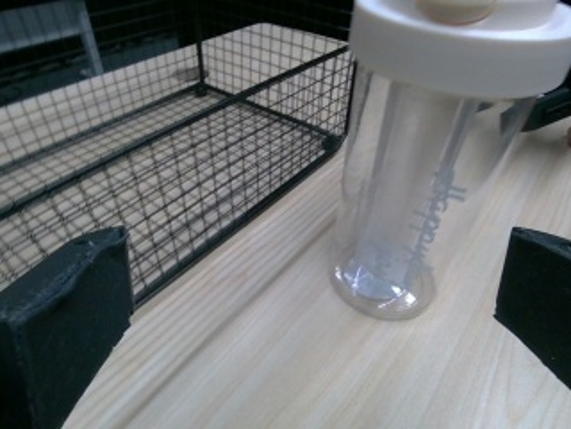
Point <354, 168> is how far from the camera? Use centimeters. No need to be exact. Tell me briefly.
Answer: About 19cm.
Which is at a greater distance from the camera, point <520, 181> or point <316, 52>? Answer in a sentence.
Answer: Point <316, 52> is farther.
How far into the scene is point <425, 338>, counting from the camera? Use centimeters. No need to be exact. Tell me briefly.
Answer: Maybe 23cm.
